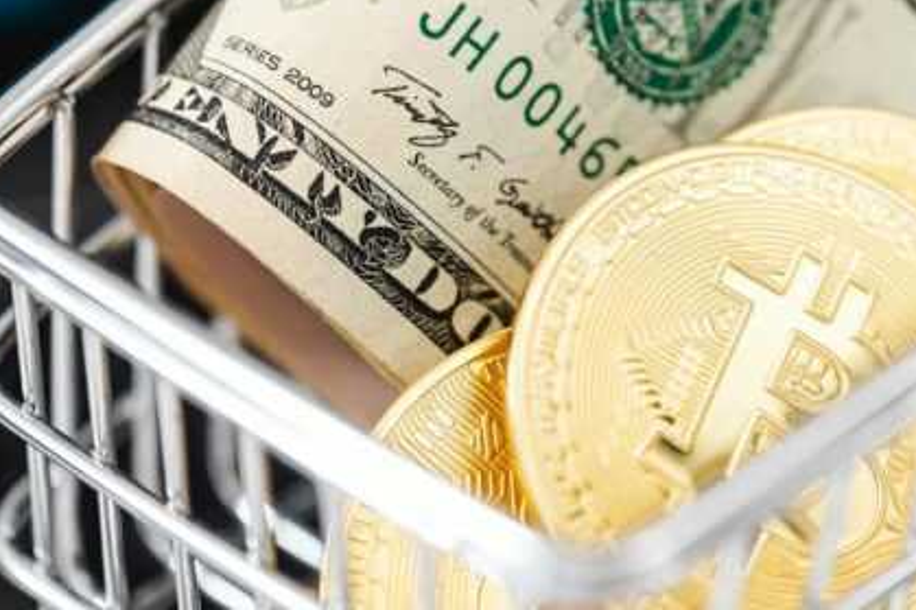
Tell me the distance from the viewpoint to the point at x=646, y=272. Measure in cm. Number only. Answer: 26.3
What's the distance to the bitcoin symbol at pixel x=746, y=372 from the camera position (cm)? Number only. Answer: 26.2
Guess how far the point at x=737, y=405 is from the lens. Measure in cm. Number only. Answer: 26.1
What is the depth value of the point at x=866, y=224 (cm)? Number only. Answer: 26.7
